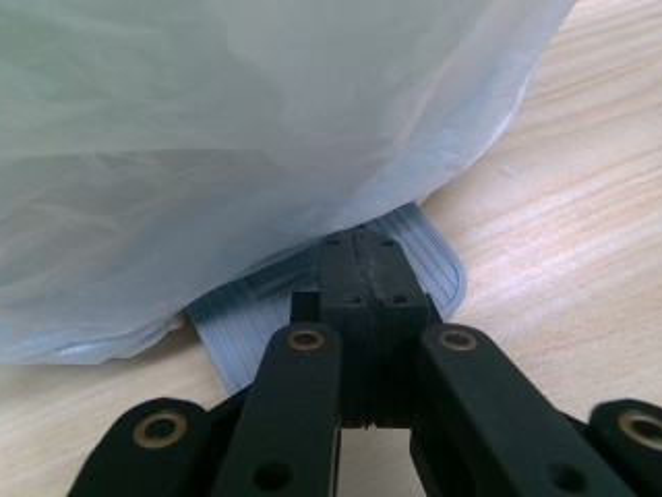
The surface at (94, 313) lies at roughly 91mm from the camera.
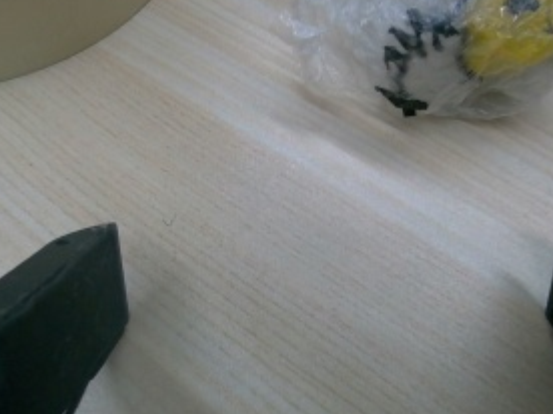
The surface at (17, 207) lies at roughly 114mm from the camera.
